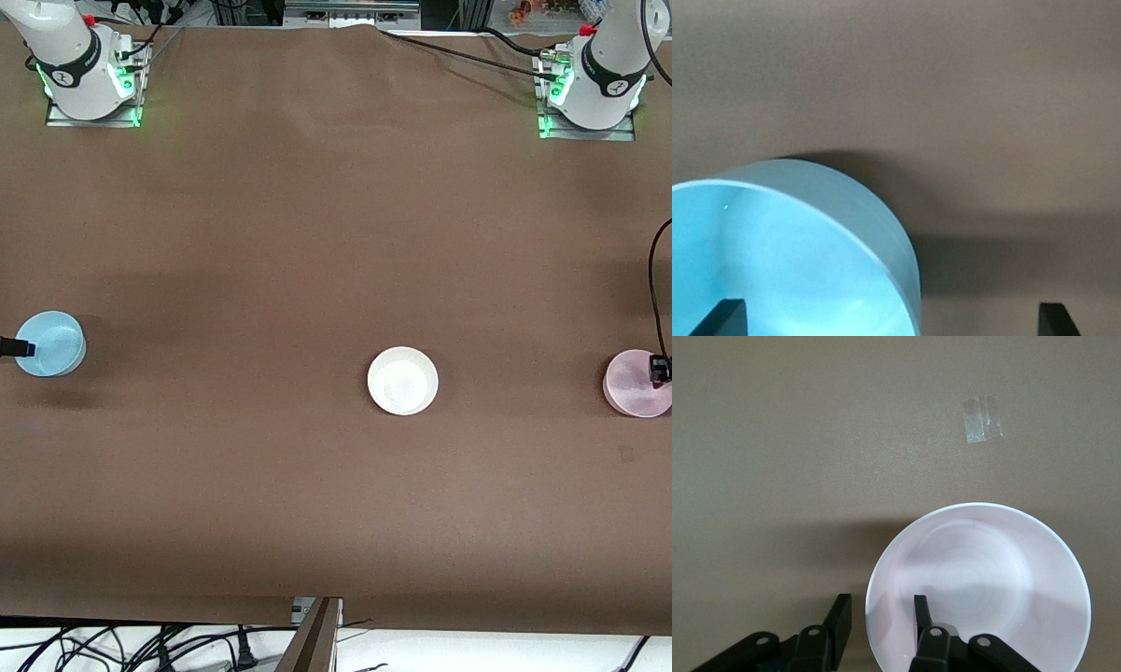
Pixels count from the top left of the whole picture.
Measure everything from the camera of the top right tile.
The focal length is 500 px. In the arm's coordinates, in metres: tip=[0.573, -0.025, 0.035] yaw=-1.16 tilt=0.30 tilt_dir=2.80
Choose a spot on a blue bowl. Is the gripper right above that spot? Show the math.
Blue bowl: pixel (773, 258)
Where the gripper would land: (913, 271)
Offset right in the picture ~ -0.067 m
Offset up in the picture ~ -0.012 m (as if seen from straight overhead; perspective puts the point's pixel above the landing spot)
Picture right, in the arm's axes = (cos(yaw), sin(yaw)) = (cos(-1.16), sin(-1.16)) = (0.399, -0.917)
Picture up, in the arm's axes = (-sin(yaw), cos(yaw)) = (0.917, 0.399)
Move = offset right * picture right + offset up * picture up = -0.067 * (0.399, -0.917) + (-0.012) * (0.917, 0.399) = (-0.038, 0.057) m
Goal = tip + move = (0.573, -0.025) + (-0.038, 0.057) = (0.535, 0.032) m
Distance to move = sqrt((-0.038)**2 + 0.057**2) = 0.069 m
Lined up (within 0.02 m)? 0.069 >= 0.02, so no
